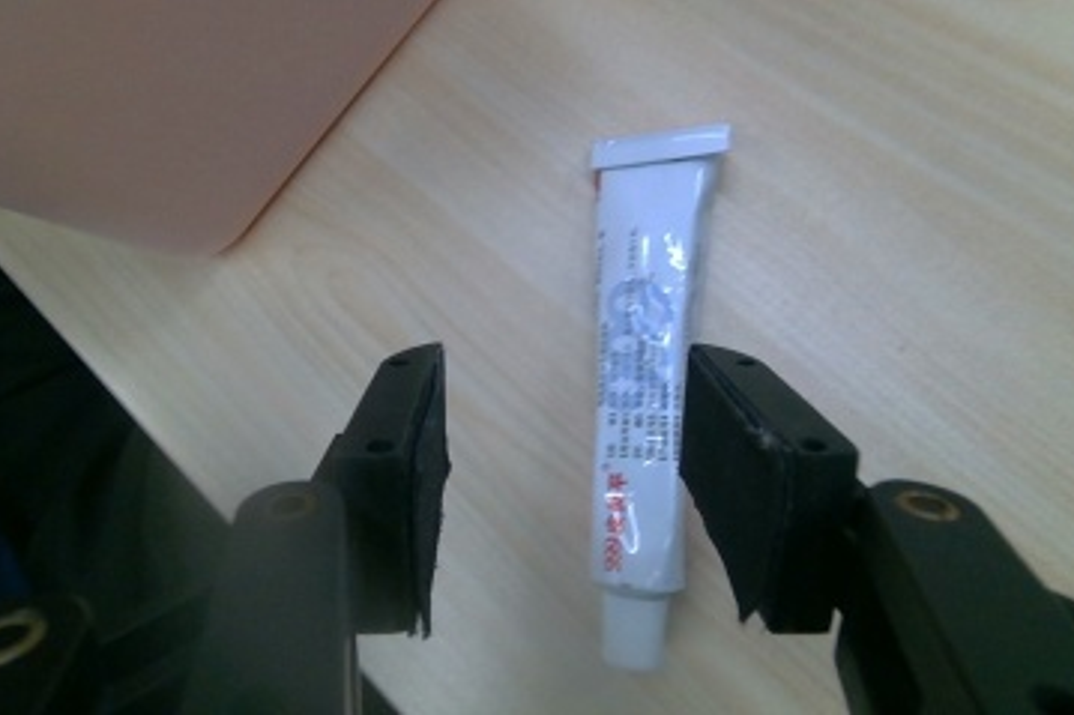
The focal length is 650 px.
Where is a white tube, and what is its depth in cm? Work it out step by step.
Pixel: (644, 402)
Edge pixels: (661, 133), (661, 662)
Apparent size = 662 − 133 = 529 px
True size ≈ 12.6 cm
Distance = focal length × true size ÷ apparent size = 650 × 12.6 ÷ 529 = 15.5 cm
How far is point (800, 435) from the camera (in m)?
0.073
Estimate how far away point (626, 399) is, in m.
0.152
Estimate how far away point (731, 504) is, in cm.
8.3
